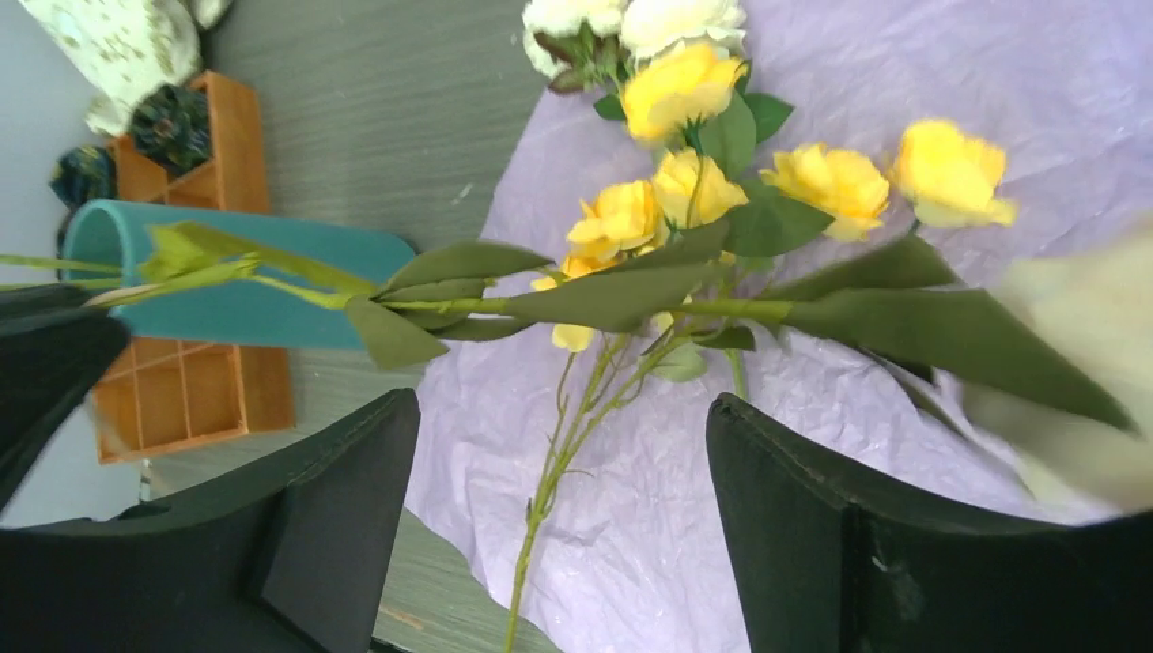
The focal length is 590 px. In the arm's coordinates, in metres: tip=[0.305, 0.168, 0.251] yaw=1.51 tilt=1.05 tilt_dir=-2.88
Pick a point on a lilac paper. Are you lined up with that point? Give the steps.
Lilac paper: pixel (1023, 67)
Going straight down, the gripper lands at: (748, 394)
Offset right in the image ≈ 0.144 m
Offset up in the image ≈ 0.167 m
Image right, in the arm's axes = (cos(yaw), sin(yaw)) = (cos(1.51), sin(1.51)) = (0.061, 0.998)
Image up, in the arm's axes = (-sin(yaw), cos(yaw)) = (-0.998, 0.061)
Move = offset right * image right + offset up * image up = 0.144 * (0.061, 0.998) + 0.167 * (-0.998, 0.061) = (-0.158, 0.154) m
Target = tip + move = (0.305, 0.168) + (-0.158, 0.154) = (0.147, 0.322) m
Length of the move = sqrt((-0.158)^2 + 0.154^2) = 0.221 m
Lined up (within 0.02 m)? 0.221 >= 0.02, so no
